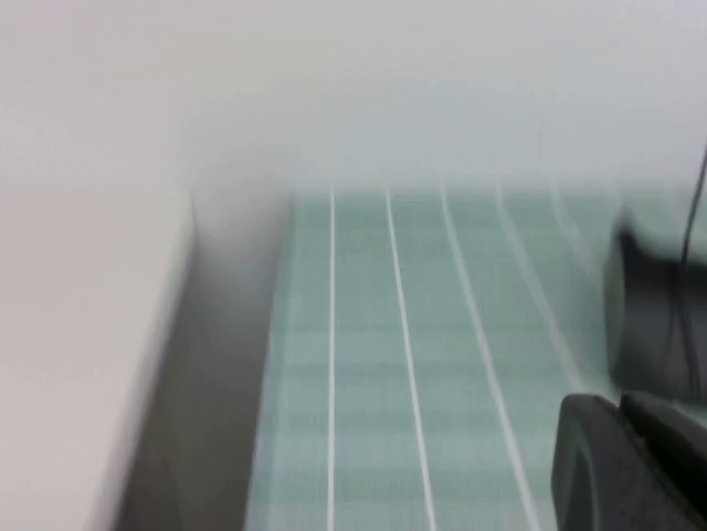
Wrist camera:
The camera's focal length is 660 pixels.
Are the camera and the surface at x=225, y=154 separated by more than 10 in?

Yep.

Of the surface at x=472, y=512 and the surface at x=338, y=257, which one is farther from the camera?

The surface at x=338, y=257.

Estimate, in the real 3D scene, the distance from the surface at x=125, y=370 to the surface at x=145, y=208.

8.3 in.

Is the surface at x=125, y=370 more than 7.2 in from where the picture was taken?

Yep.

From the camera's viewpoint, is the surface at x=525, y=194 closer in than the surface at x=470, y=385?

Nope.

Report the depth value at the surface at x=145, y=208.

23.9 in.

